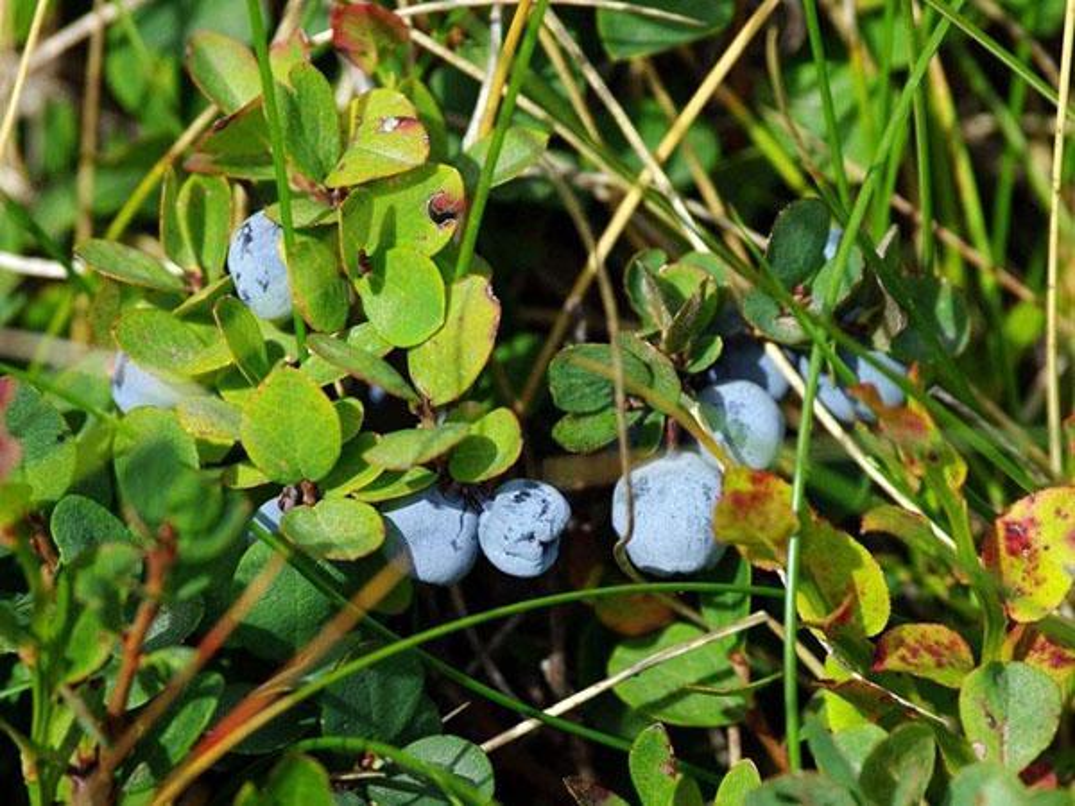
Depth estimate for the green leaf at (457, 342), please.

Somewhere near 18.0 cm.

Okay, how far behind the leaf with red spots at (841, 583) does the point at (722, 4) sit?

The point at (722, 4) sits 4.0 cm further back.

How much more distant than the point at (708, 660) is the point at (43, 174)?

The point at (43, 174) is 4.7 cm farther back.

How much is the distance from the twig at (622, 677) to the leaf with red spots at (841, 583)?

About 2.1 cm, straight-line.

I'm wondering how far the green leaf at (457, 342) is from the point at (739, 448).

Close to 2.5 cm.

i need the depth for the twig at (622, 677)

Roughly 18.7 cm.

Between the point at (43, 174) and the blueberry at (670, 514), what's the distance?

I get 9.1 cm.

